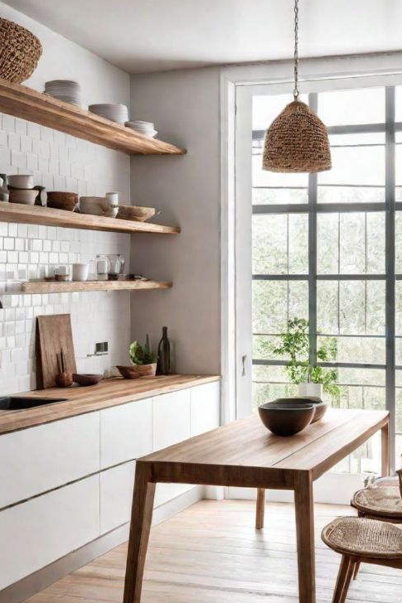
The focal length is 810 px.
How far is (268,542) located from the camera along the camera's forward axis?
4.48 metres

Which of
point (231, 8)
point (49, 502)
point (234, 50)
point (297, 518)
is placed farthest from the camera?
point (234, 50)

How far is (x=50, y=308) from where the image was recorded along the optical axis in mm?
4709

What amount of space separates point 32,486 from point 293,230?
2757mm

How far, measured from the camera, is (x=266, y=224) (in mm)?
5638

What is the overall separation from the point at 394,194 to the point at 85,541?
295 centimetres

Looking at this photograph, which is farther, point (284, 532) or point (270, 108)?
point (270, 108)

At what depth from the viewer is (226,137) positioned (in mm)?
5581

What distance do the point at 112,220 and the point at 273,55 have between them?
5.36 ft

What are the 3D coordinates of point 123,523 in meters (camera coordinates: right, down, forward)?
(-0.42, 1.21, 4.42)

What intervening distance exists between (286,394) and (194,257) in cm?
114

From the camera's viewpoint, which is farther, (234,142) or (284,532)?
(234,142)

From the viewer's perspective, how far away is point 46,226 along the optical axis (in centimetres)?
466

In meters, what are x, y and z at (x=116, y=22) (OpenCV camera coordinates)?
(-0.47, -1.57, 4.61)

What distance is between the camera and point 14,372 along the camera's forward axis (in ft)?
14.3

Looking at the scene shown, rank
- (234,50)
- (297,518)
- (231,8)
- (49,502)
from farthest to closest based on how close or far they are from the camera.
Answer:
(234,50) → (231,8) → (49,502) → (297,518)

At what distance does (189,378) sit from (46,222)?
59.8 inches

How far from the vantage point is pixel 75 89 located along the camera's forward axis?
4.38 m

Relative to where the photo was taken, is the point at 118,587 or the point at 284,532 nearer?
the point at 118,587

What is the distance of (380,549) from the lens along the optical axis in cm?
295

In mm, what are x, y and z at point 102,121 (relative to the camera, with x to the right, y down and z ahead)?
(-551, -1007, 4574)

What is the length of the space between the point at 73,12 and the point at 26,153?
2.63ft

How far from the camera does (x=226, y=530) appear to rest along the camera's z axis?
476 cm
